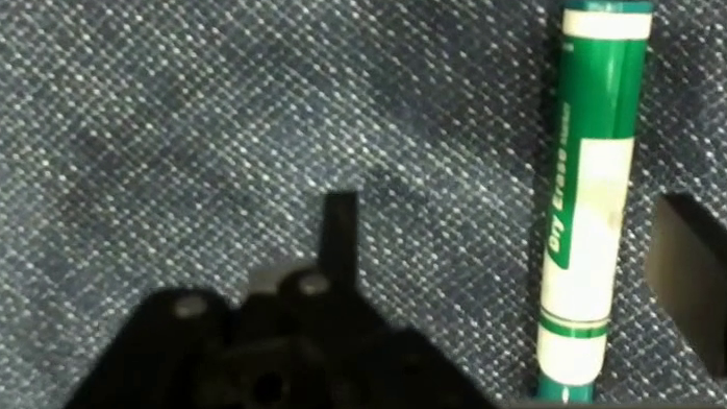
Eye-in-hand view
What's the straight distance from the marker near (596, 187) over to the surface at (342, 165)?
It comes to 6.4 cm.
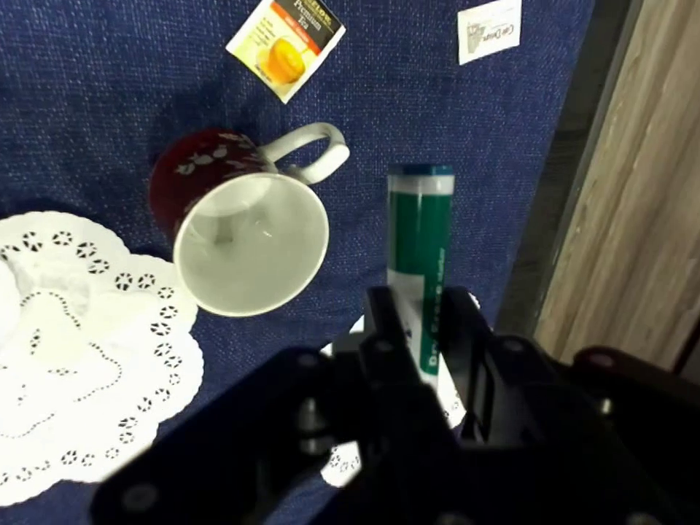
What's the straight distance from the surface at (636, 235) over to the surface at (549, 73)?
It comes to 216.4 cm.
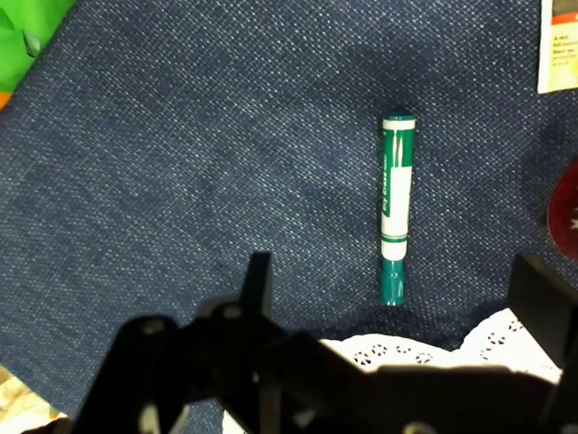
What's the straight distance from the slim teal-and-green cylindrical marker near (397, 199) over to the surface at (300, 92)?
It comes to 9.1 cm.
